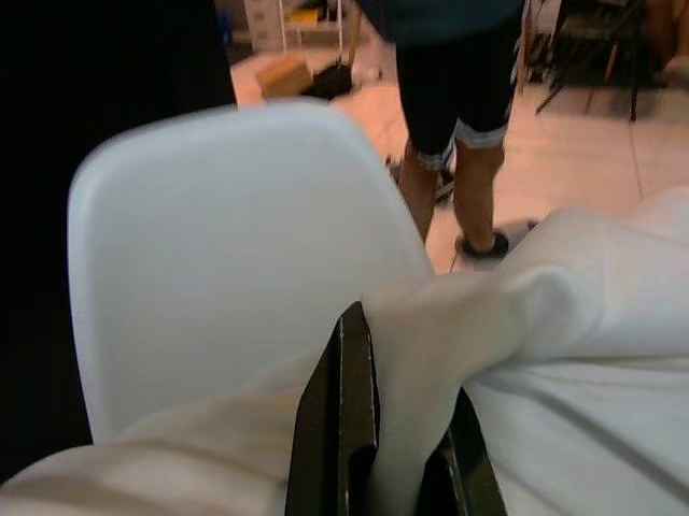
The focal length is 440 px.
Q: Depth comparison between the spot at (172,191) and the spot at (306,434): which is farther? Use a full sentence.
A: Out of the spot at (172,191) and the spot at (306,434), the one further from the camera is the spot at (172,191).
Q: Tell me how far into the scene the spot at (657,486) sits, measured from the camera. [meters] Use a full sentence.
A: From where the picture was taken, the spot at (657,486) is about 0.088 m away.
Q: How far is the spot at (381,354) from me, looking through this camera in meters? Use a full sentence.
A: The spot at (381,354) has a depth from the camera of 0.080 m.
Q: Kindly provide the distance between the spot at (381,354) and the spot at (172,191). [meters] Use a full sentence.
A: The straight-line distance between the spot at (381,354) and the spot at (172,191) is 0.377 m.
